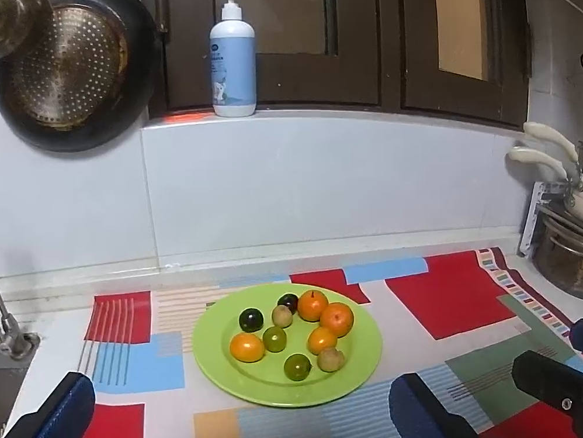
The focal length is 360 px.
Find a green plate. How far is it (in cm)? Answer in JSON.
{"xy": [260, 382], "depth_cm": 35.9}
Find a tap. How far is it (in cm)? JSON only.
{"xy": [13, 342], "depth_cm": 41.0}
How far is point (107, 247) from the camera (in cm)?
48.9
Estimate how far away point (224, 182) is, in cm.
47.1
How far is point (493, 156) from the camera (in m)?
0.506
